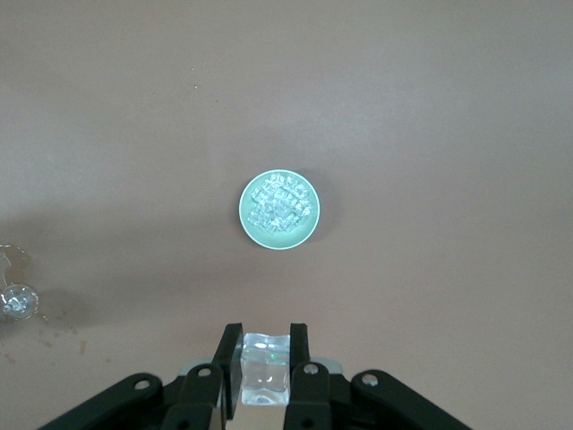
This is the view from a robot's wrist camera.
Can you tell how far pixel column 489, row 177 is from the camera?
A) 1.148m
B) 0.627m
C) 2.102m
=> B
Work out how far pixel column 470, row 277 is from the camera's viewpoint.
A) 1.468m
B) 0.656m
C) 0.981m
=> B
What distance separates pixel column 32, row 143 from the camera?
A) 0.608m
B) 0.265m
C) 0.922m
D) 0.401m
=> A
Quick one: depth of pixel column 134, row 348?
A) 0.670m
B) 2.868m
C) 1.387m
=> A
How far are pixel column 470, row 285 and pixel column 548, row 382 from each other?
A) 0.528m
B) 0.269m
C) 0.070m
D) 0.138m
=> B
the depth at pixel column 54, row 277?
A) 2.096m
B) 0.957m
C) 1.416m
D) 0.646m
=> D
